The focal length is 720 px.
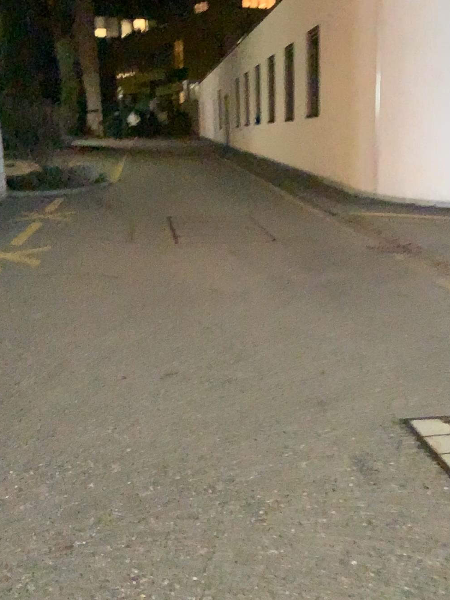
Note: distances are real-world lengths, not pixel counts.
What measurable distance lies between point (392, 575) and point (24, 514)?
51.2 inches

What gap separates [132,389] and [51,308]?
58.5 inches

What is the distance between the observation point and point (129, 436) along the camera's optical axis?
3.22 m

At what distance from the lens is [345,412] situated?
3476 mm

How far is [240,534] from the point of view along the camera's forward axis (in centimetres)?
247

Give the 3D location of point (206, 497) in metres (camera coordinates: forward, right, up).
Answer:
(2.71, -0.07, -0.74)

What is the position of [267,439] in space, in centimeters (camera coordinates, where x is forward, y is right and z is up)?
(319, 19, -62)

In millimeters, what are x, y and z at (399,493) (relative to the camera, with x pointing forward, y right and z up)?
(2705, 659, -735)

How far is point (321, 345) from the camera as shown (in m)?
4.39

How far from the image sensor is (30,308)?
16.4ft

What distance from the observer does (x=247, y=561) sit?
7.62 feet

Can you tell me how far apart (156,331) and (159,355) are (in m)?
0.39

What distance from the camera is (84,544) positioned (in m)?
2.42

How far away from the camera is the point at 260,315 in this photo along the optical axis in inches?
191

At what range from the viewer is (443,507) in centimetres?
261
